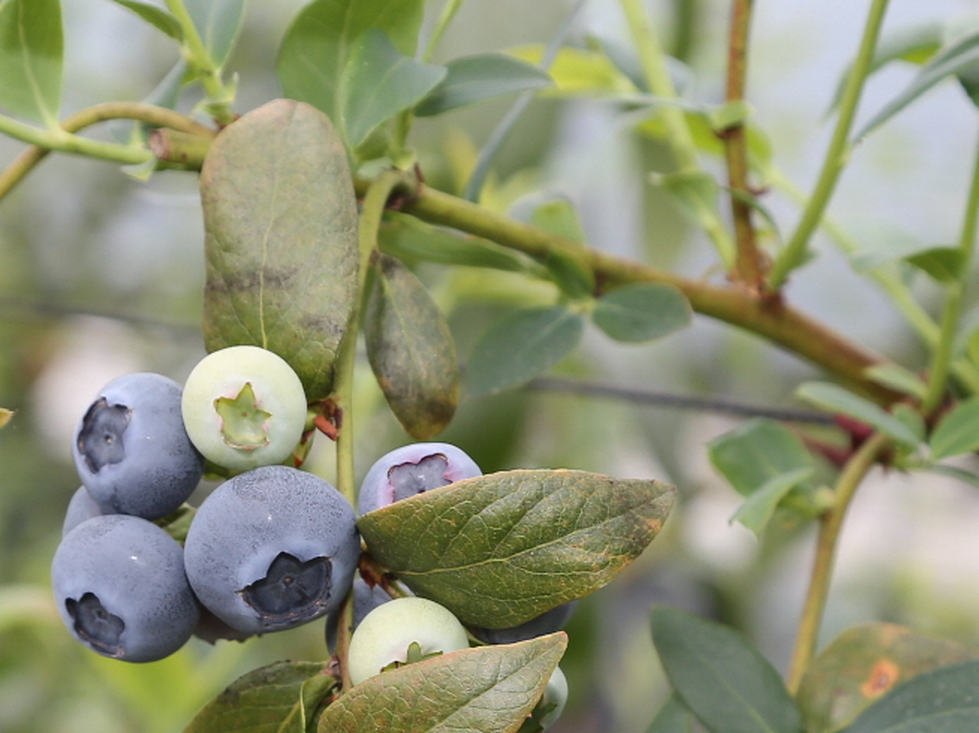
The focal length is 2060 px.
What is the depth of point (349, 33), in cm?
21.2
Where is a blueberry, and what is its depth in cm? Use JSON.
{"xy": [271, 549], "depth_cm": 17.5}
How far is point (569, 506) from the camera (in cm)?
17.4
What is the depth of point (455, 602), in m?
0.180
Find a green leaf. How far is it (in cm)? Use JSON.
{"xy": [517, 539], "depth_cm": 17.4}
